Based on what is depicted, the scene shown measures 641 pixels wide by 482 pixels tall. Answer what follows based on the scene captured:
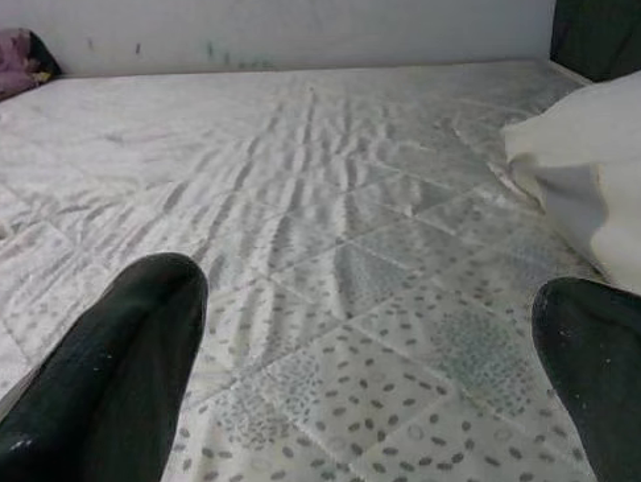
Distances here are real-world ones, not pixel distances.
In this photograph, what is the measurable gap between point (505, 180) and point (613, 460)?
633 mm

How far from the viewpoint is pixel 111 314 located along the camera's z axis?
74mm

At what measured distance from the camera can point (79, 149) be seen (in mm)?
857

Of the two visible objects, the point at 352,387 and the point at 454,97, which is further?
the point at 454,97

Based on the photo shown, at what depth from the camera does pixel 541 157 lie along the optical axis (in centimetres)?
54.6

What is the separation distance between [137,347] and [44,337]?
0.408m

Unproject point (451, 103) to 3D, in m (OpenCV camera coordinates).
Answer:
(0.245, -0.257, 1.000)

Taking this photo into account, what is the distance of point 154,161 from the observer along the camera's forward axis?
0.787 m

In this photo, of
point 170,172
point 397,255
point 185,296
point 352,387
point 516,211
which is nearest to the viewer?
point 185,296

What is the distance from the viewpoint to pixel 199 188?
691 millimetres

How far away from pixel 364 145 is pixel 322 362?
1.600ft

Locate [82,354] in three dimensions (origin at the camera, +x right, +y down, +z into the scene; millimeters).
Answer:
(-30, 14, 67)

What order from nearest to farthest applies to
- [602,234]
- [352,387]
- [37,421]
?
[37,421]
[352,387]
[602,234]

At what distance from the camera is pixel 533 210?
1.939ft

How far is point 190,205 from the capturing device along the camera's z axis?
64.2 cm

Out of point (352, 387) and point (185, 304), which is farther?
point (352, 387)

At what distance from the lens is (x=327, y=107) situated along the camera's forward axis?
101.4 centimetres

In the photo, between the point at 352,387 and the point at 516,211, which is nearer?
the point at 352,387

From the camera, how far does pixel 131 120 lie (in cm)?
99.3

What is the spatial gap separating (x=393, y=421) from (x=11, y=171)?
0.714 meters

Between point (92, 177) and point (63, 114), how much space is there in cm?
41.3

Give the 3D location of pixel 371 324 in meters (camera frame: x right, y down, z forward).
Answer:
(0.039, 0.065, 0.415)
